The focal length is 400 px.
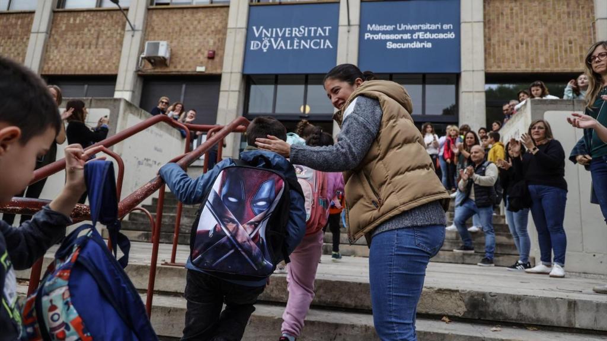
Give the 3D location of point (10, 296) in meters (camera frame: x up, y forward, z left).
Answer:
(-0.32, 1.02, 0.75)

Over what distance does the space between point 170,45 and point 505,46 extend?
1032 cm

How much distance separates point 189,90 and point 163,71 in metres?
0.99

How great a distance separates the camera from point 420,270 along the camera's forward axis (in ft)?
5.54

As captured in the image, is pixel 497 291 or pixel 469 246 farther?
pixel 469 246

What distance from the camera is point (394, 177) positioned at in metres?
1.74

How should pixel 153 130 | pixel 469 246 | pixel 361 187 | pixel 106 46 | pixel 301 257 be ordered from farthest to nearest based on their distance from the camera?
pixel 106 46, pixel 153 130, pixel 469 246, pixel 301 257, pixel 361 187

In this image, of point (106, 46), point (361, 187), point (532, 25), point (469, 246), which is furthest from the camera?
point (106, 46)

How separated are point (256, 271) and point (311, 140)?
2.07 meters

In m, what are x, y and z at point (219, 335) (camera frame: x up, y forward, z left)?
(-0.88, 2.11, 0.45)

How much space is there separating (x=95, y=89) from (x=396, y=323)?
568 inches

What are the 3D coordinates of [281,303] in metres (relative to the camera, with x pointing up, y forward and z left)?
(-1.06, 3.16, 0.17)

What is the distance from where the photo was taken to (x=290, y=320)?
257 centimetres

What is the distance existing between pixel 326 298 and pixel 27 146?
2.47m

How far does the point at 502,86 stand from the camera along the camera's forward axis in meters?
11.6

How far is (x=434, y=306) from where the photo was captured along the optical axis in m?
3.00

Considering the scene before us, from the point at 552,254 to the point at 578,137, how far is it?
1826 millimetres

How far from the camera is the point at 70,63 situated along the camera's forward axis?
43.8 ft

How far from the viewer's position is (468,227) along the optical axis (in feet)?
23.1

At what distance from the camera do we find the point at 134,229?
23.3 ft

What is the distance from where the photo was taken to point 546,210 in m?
4.72

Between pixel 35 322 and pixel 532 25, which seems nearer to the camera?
pixel 35 322

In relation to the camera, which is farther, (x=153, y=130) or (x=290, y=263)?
(x=153, y=130)
